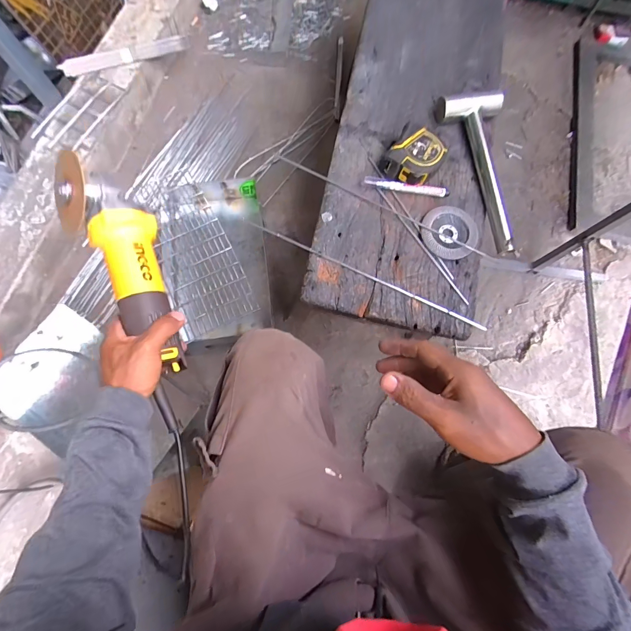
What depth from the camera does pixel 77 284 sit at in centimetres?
87.0

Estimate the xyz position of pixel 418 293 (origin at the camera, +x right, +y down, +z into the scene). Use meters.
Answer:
(0.146, -0.031, 0.485)

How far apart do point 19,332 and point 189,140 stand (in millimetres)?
671

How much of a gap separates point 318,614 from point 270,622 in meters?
0.045

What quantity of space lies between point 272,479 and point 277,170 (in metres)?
0.850

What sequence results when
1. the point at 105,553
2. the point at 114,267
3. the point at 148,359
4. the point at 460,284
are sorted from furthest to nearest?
the point at 460,284
the point at 114,267
the point at 148,359
the point at 105,553

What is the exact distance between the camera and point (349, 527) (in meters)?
0.368

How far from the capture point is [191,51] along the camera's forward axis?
1.048 meters

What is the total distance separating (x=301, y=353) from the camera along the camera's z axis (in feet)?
1.335

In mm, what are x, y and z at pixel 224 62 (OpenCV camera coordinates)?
(-282, -781, 1053)

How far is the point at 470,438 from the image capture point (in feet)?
0.922

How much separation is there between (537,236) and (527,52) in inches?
26.40

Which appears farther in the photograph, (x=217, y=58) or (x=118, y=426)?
(x=217, y=58)

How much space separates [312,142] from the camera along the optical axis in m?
0.942

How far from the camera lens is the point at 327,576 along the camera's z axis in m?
0.397

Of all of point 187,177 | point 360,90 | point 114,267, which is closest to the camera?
point 114,267

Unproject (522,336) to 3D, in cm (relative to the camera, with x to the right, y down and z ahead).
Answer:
(54.4, 5.6, 89.6)

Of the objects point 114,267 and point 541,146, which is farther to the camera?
point 541,146

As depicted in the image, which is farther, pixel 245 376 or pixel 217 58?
pixel 217 58

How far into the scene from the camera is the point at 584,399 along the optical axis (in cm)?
86.2

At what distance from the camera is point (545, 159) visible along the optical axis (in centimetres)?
98.2

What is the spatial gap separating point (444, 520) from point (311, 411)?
19.2 centimetres

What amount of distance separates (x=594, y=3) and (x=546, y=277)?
859mm
